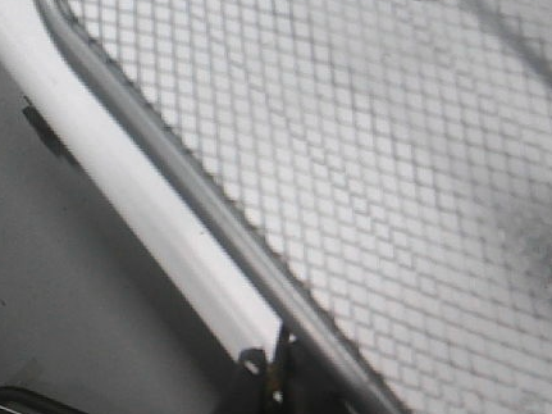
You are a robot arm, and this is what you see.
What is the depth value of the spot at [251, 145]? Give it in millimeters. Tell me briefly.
Approximately 207 mm.
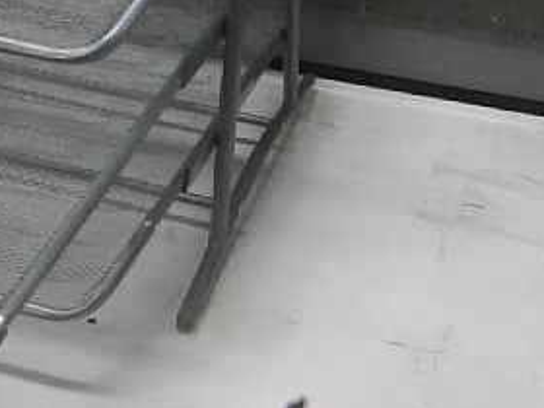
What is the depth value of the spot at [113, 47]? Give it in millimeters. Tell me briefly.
Approximately 388 mm.
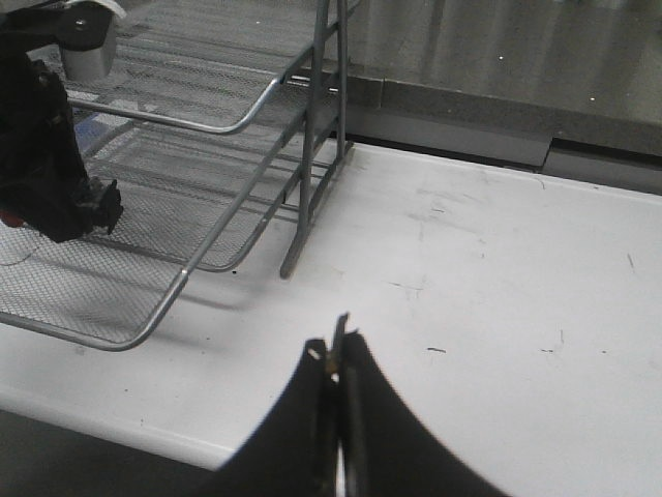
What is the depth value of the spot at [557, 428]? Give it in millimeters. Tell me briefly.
Approximately 383 mm.
